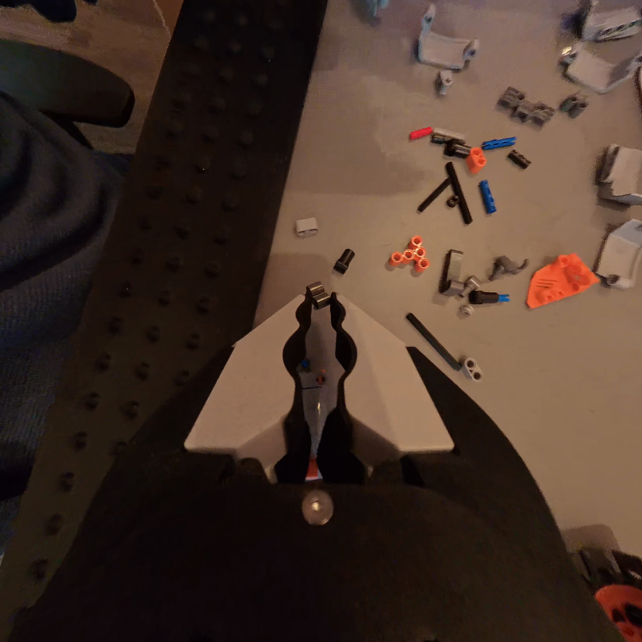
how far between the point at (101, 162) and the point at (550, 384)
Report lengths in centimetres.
approximately 38.2 cm
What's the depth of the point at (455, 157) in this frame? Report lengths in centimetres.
approximately 19.7 cm
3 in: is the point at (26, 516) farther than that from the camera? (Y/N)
Y
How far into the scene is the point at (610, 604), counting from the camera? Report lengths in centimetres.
approximately 14.2 cm
